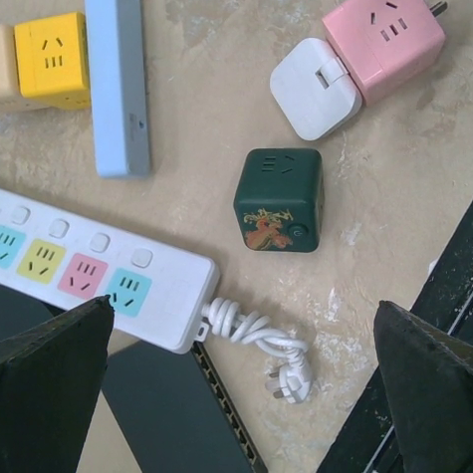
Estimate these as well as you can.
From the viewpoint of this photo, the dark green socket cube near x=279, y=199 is 28.3 centimetres away.
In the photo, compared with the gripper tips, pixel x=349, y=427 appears lower.
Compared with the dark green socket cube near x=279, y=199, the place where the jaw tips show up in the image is lower.
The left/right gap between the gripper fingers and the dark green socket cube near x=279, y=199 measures 1.7 centimetres right.
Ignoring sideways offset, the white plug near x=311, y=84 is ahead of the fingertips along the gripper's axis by 21.5 centimetres.
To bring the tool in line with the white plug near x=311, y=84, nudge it right.
